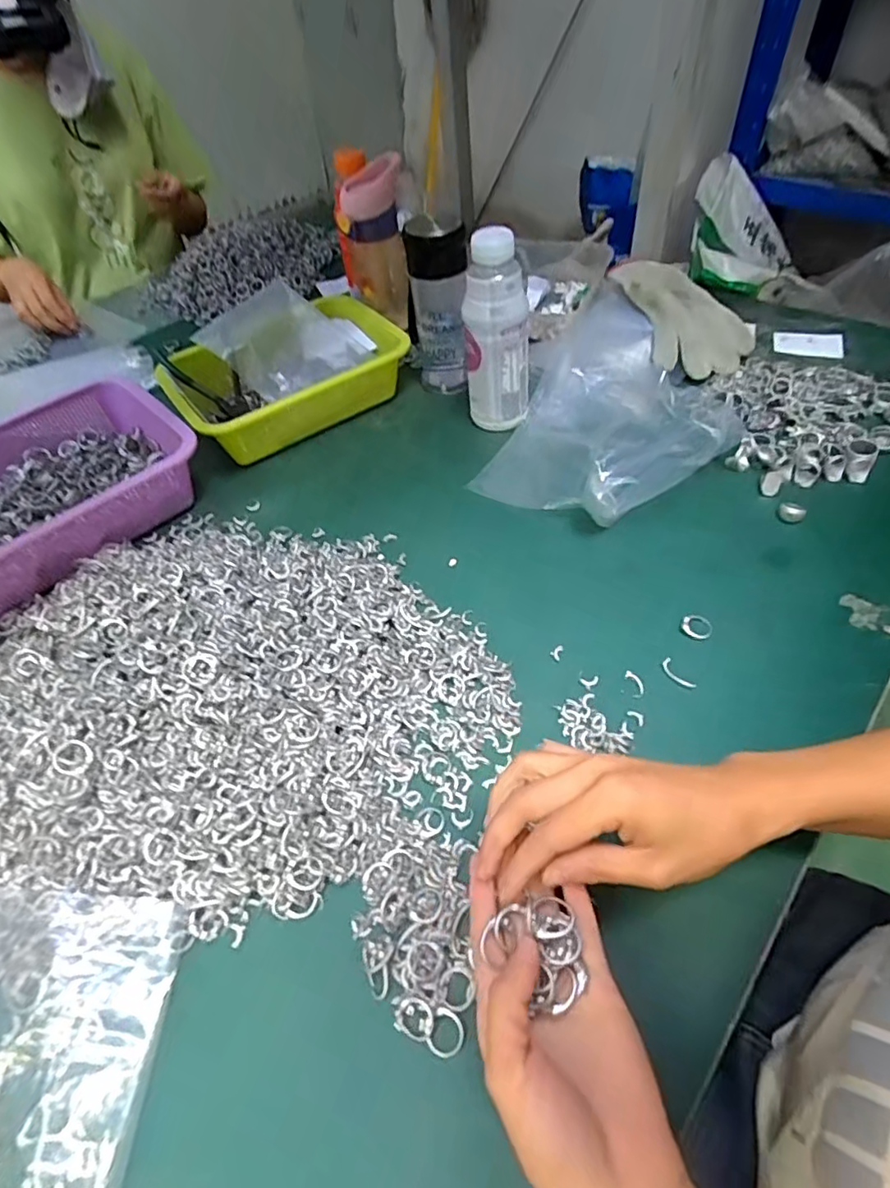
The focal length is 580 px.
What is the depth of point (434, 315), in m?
0.650
